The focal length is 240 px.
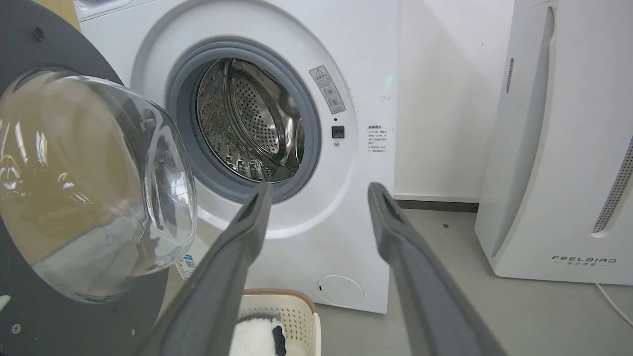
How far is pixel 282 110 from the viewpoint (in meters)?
0.828

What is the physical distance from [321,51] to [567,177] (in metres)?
0.561

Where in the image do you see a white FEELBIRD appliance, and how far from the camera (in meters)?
[559,149], 0.464 meters

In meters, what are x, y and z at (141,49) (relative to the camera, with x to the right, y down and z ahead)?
(-0.328, -0.235, 0.444)

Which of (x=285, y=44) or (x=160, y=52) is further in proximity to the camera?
(x=160, y=52)

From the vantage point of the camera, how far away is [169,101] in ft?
1.602

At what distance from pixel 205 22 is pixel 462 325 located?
50.5 centimetres

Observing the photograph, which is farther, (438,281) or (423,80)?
(423,80)

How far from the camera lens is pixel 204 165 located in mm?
570

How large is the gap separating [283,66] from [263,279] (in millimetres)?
511

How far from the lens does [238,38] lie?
1.326 ft

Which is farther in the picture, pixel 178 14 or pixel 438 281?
pixel 178 14

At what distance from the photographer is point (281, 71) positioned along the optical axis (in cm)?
40.6

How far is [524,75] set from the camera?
19.49 inches

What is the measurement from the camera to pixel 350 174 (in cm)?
44.7

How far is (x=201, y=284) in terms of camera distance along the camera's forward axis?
2.48 inches

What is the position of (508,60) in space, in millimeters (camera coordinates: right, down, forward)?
(456, -271, 558)

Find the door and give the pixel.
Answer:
(29, 59)

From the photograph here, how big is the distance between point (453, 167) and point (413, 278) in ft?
3.077
